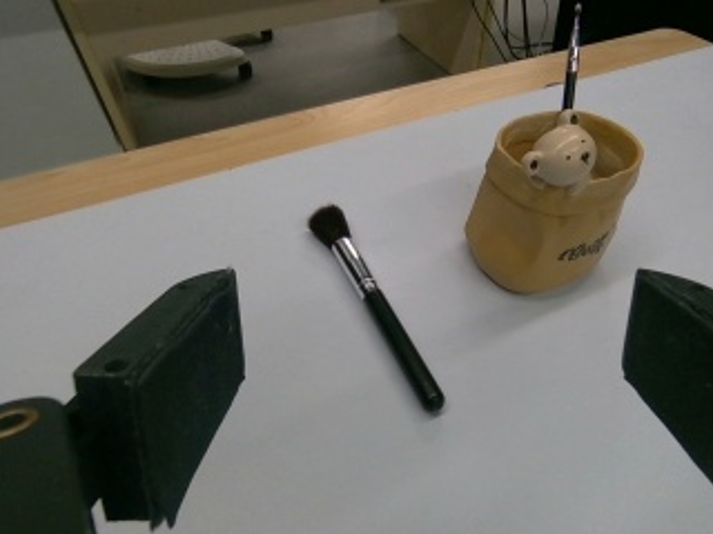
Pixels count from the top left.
[INFO] the makeup brush near <375, 305>–the point at <368, 490> distance (mm): 94
[INFO] the tan cup near <555, 219>–the point at <304, 107> distance (mm): 1554
[INFO] the point at <310, 50>–the point at <533, 110> distance (mm): 1778
